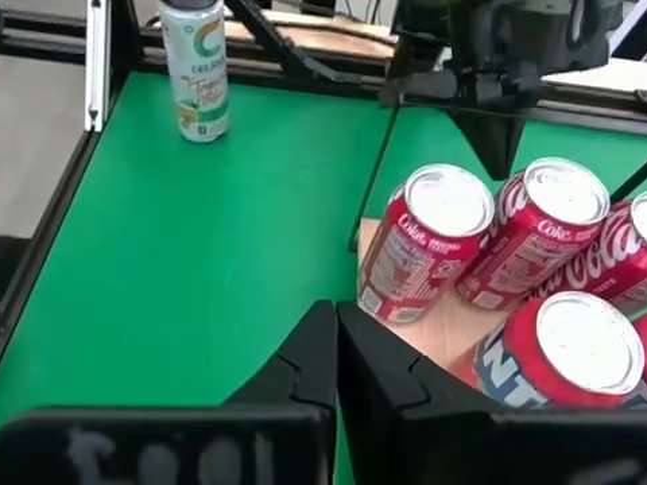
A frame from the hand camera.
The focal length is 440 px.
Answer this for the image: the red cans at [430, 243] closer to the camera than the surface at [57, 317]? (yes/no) Yes.
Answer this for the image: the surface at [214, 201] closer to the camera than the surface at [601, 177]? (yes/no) Yes.
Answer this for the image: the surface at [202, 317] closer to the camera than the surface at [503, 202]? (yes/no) No.
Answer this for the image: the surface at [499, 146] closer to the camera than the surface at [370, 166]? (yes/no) Yes.
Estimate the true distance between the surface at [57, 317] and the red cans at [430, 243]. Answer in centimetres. ~31.3 centimeters.
